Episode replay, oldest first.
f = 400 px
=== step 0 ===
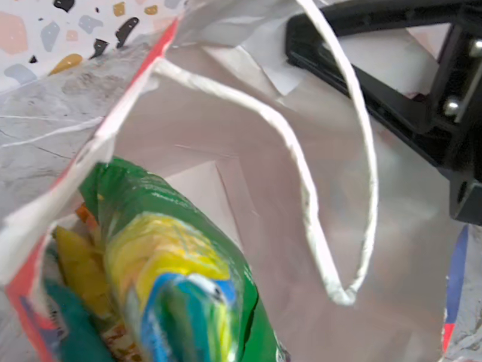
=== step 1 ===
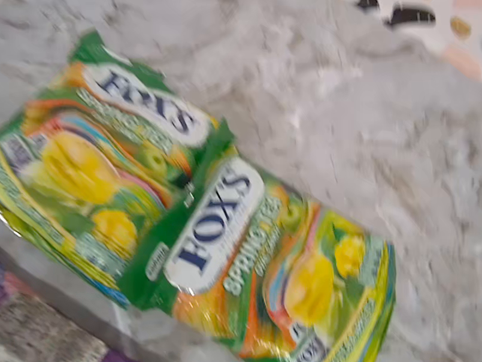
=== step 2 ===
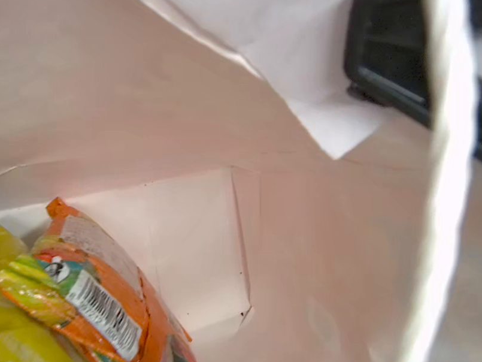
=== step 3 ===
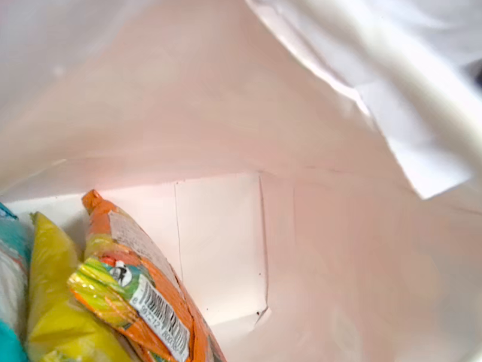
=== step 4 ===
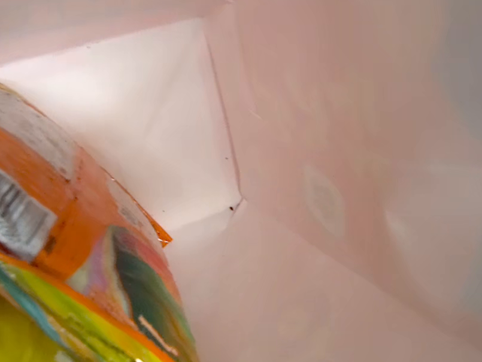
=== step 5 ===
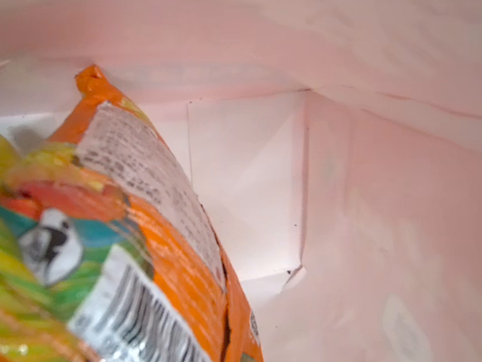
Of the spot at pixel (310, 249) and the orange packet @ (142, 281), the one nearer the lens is the orange packet @ (142, 281).
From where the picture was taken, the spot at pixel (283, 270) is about 26.6 cm away.
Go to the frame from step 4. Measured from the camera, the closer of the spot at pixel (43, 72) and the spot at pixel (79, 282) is the spot at pixel (79, 282).
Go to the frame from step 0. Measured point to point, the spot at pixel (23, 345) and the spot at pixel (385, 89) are 34.6 cm apart.
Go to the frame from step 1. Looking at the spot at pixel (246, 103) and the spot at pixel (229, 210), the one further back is the spot at pixel (246, 103).
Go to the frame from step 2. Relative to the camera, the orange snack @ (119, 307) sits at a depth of 16.6 cm.
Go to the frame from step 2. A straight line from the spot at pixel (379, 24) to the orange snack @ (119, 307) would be 14.4 cm long.
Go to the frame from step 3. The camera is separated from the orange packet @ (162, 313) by 16.4 cm.
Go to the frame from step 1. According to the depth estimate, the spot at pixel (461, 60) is 50.9 cm from the camera.
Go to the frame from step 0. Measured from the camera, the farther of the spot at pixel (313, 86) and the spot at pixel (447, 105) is the spot at pixel (313, 86).
